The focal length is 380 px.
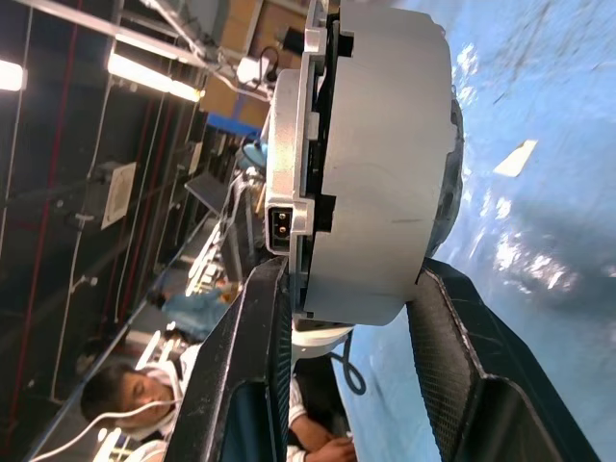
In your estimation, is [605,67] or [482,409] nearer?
[482,409]

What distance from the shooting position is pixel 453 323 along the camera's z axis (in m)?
0.068

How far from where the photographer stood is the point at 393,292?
87mm

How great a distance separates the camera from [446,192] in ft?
0.289

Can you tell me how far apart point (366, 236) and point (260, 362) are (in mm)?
34

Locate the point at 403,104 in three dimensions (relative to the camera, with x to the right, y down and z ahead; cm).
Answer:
(2.1, -2.7, 7.8)

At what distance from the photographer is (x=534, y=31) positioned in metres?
0.274

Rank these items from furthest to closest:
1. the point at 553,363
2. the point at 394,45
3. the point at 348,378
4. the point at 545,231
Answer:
the point at 348,378
the point at 545,231
the point at 553,363
the point at 394,45

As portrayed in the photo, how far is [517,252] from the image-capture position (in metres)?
0.218

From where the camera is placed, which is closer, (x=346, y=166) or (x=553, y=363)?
(x=346, y=166)

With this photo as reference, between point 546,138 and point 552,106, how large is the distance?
0.071 feet

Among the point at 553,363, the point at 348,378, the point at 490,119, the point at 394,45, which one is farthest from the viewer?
the point at 348,378

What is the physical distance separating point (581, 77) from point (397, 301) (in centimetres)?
21.0

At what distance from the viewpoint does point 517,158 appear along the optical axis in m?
0.245

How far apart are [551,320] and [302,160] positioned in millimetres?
163

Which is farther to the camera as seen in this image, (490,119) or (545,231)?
(490,119)

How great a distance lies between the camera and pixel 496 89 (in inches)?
11.75

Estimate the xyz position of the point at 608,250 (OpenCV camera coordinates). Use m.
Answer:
(0.132, 0.007, 0.161)

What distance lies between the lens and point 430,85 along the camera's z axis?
7.9cm

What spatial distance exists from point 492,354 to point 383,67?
0.195 ft

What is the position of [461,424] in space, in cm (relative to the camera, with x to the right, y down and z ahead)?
(2.7, 3.2, 6.3)

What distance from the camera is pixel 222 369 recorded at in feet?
0.206

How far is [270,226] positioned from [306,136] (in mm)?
23
